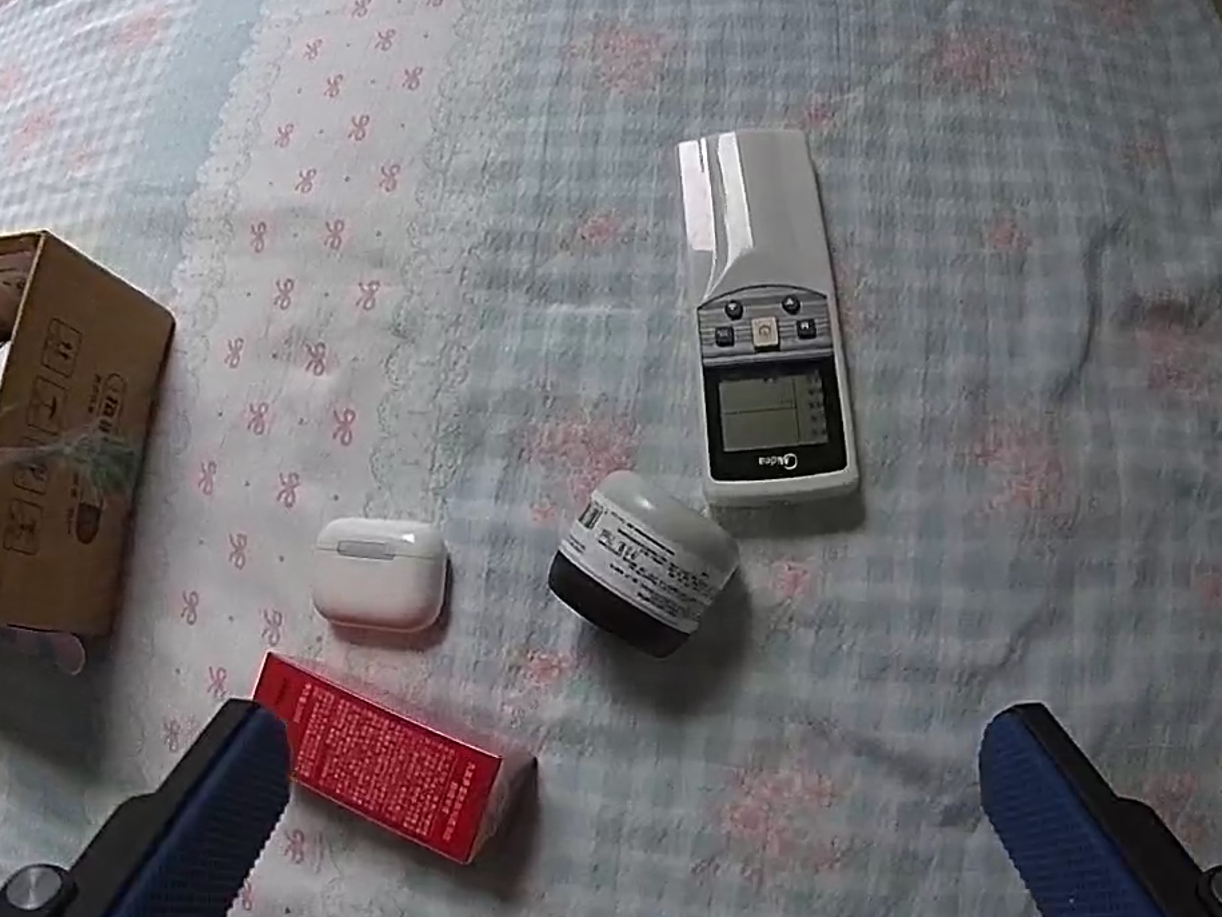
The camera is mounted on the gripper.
Query: Can you confirm whether the white remote control is wider than 3 cm?
A) No
B) Yes
Result: B)
Query: Determine whether the small white earbud case at (379, 574) must move left or right to become horizontally centred in the image.
A) right
B) left
Result: A)
Query: To get the small white earbud case at (379, 574) to the white remote control, which way does it have to go in the frame: down or up?
A) down
B) up
Result: B)
Query: If the white remote control stays put, which way does the small white earbud case at (379, 574) go to reach it, right or left?
A) left
B) right
Result: B)
